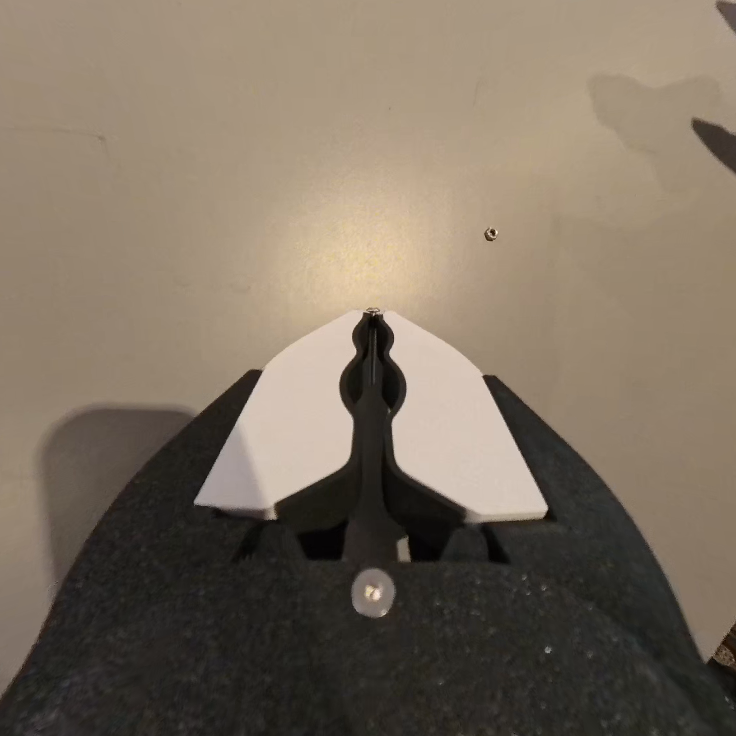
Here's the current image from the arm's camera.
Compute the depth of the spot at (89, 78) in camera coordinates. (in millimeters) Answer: roughly 120 mm
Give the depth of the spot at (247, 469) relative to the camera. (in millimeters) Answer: roughly 72 mm
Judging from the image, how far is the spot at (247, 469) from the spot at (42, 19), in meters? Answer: roughly 0.166 m
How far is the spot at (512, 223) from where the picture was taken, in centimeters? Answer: roughly 16.5 cm
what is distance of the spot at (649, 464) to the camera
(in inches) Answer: roughly 7.6 in
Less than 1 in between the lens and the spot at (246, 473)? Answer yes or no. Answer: no
